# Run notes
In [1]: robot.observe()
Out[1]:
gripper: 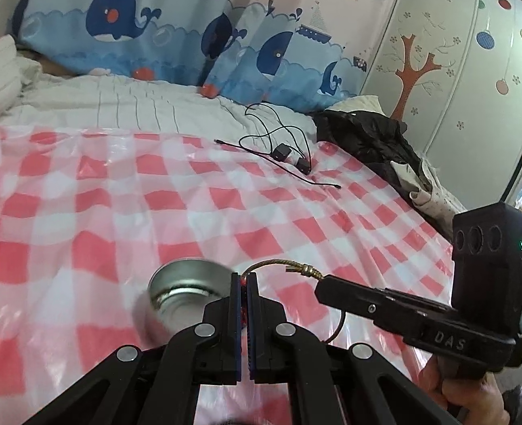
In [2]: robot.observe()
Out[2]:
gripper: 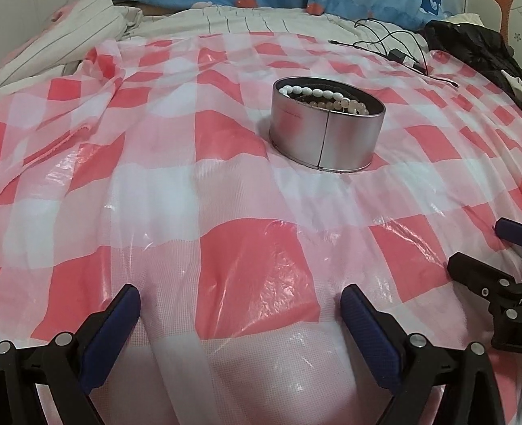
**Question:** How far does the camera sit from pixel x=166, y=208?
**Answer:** ~5.2 inches

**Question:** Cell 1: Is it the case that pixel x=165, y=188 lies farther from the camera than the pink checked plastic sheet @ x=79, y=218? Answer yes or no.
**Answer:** yes

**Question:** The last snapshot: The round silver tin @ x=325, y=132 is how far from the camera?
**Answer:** ~6.6 inches

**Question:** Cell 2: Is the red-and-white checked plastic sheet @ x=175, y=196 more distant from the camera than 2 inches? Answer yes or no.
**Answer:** yes

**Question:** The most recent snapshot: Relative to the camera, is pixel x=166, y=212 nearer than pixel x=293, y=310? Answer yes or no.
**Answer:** no

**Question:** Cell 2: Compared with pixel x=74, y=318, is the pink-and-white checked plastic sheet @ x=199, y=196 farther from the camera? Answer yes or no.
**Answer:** yes

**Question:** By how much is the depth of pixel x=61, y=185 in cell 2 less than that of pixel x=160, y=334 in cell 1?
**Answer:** 1.1 inches

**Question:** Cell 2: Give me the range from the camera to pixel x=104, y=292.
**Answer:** ~4.0 inches

